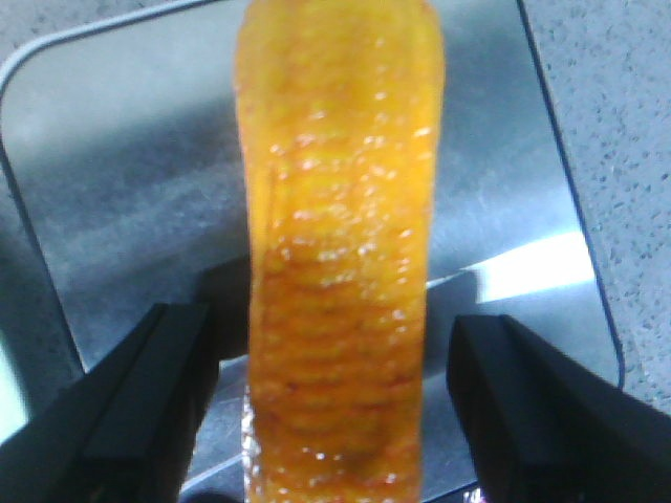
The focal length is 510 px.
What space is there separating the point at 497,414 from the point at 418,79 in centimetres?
6.1

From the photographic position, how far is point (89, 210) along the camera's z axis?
123mm

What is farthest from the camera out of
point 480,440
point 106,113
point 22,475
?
point 106,113

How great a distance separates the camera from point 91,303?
0.409ft

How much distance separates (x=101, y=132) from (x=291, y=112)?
54 millimetres

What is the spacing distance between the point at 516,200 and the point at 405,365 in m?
0.060

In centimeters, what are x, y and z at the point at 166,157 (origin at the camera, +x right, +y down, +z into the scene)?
(-4.1, -1.7, 12.4)

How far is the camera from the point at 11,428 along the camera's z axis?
0.125 metres

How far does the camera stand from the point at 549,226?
0.138 meters

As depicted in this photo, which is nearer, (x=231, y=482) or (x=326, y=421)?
(x=326, y=421)

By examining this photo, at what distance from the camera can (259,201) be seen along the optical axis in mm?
100

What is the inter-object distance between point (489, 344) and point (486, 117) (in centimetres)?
6.3

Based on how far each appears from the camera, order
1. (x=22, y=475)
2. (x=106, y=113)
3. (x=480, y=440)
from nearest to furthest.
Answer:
(x=22, y=475)
(x=480, y=440)
(x=106, y=113)

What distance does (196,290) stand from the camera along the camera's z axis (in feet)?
0.414

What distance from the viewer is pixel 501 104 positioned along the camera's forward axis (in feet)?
0.444

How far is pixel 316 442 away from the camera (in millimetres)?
96

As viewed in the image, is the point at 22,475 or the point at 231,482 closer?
the point at 22,475

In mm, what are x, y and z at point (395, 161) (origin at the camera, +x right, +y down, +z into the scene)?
(11, -13, 97)

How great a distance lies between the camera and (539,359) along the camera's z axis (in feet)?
0.293

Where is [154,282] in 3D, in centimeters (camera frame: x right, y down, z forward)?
(-4.4, 1.3, 12.5)

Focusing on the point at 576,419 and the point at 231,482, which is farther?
the point at 231,482

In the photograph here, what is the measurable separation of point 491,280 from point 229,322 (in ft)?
0.225
